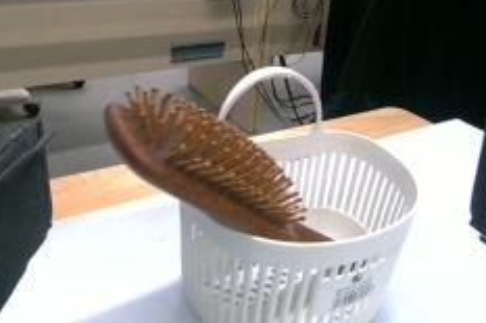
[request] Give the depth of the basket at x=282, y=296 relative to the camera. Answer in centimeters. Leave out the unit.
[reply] 25.5
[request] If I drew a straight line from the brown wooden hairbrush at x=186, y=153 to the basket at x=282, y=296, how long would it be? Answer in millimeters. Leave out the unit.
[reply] 106
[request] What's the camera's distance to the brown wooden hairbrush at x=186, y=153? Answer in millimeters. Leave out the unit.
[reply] 219
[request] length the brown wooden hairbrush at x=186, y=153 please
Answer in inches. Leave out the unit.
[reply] 4.9
